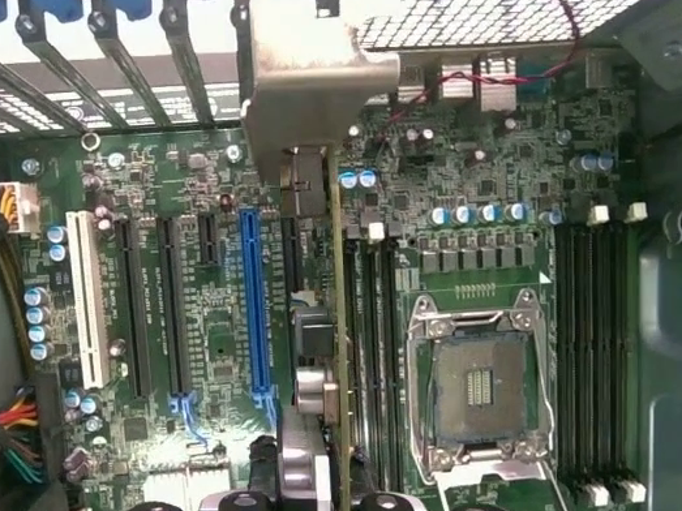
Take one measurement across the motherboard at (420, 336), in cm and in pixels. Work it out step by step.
Physical size ≈ 31.4 cm
Endpoints: (38, 370), (633, 318)
Size in pixels = √((633 − 38)² + (370 − 318)²) = 597 px
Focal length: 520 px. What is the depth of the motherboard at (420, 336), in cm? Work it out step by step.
Distance = focal length × physical size ÷ size in pixels = 520 × 31.4 ÷ 597 = 27.4 cm
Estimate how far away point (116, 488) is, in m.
0.267
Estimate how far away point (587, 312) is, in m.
0.269
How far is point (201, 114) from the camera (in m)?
0.235
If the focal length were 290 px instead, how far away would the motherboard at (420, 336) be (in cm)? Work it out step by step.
Distance = focal length × physical size ÷ size in pixels = 290 × 31.4 ÷ 597 = 15.3 cm
